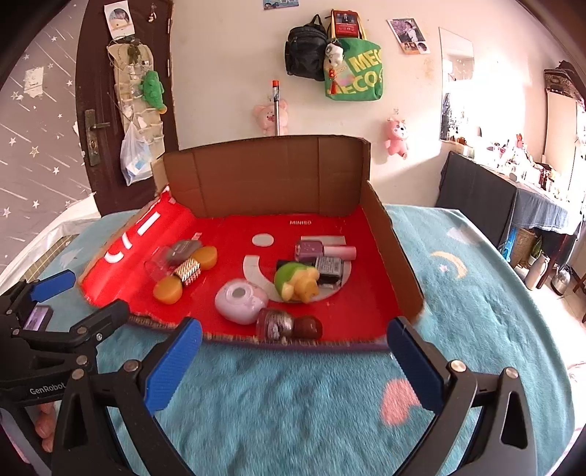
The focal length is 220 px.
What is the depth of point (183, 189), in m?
0.371
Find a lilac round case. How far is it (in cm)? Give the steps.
Position in the image: (241, 300)
Endpoints: (229, 320), (251, 283)
Apparent size = √((251 - 229)² + (320 - 283)²) = 43 px
Real size ≈ 4.3 cm
Distance = focal length · real size / apparent size = 220 · 4.3 / 43 = 22.0 cm
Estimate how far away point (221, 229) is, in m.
0.363
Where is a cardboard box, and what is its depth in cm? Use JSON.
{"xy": [267, 175], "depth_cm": 35.0}
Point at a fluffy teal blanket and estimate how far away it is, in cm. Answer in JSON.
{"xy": [293, 403], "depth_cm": 14.9}
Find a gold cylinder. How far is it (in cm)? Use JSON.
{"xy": [188, 272], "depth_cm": 24.5}
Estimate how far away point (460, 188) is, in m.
1.067
